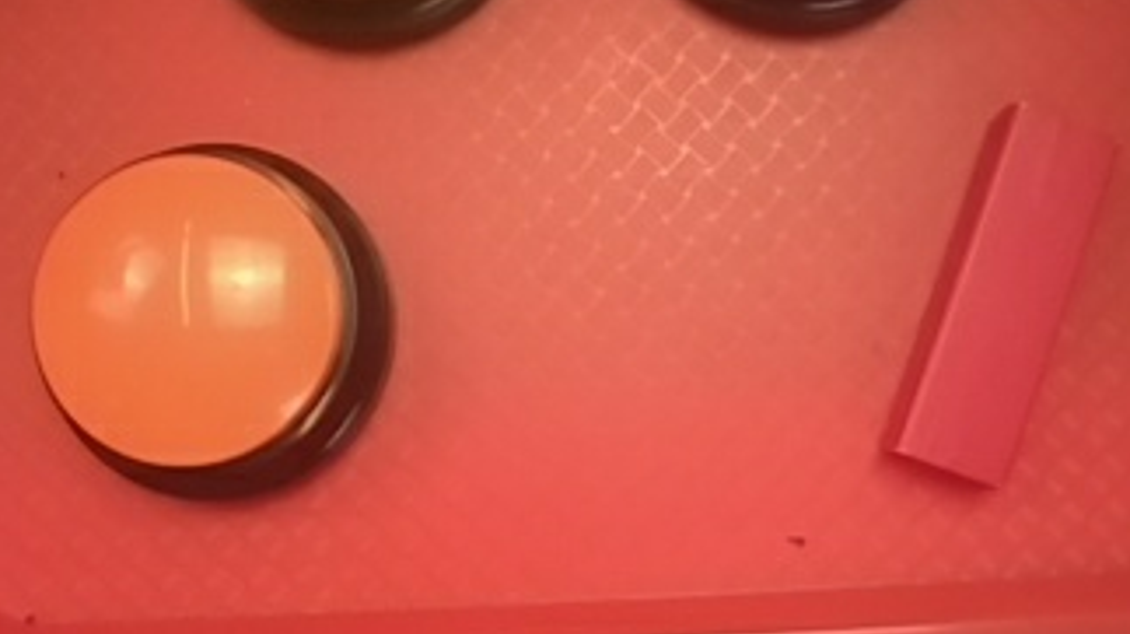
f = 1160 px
If the red tray at (599, 565) were slid to the orange button, which way would it move in the image, down or up?
=> up
Which side of the image would the red tray at (599, 565) move toward on its way to the red block at (1005, 292), the left or the right?
=> right
Toward the orange button at (204, 309), how far does the red block at (1005, 292) need to go in each camera direction: left/right, up/down, forward/back? Answer in cm.
=> left: 19.3cm / down: 0.7cm / back: 2.0cm
Does the red block at (1005, 292) come in wider than 5cm?
=> no
